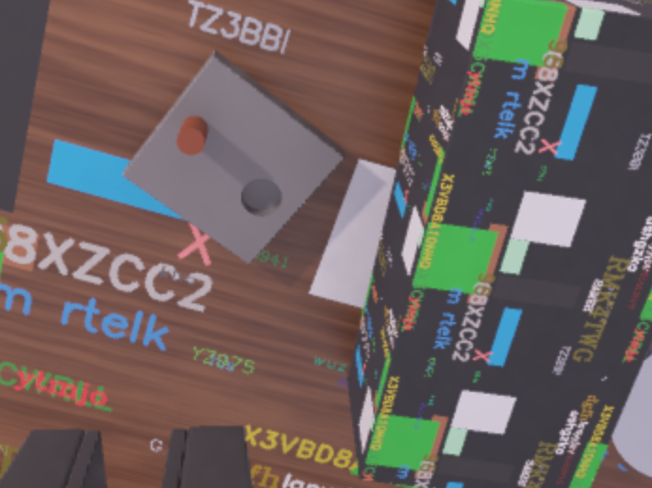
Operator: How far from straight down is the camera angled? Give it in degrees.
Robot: 27
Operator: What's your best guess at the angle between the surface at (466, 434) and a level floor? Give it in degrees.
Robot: 0
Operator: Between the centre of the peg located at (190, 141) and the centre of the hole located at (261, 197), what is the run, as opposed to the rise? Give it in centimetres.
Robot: 3.8
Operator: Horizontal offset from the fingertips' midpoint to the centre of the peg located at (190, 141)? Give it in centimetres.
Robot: 2.8
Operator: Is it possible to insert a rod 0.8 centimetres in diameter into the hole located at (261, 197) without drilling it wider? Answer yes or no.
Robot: Yes
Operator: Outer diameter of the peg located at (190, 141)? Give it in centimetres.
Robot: 1.0
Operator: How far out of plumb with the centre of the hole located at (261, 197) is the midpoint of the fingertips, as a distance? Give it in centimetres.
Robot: 5.3
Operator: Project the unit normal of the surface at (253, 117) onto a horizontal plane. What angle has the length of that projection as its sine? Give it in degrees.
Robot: 0
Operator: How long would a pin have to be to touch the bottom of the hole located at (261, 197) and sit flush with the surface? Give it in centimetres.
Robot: 0.6
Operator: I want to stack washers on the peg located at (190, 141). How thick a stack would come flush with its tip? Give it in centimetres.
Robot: 1.5
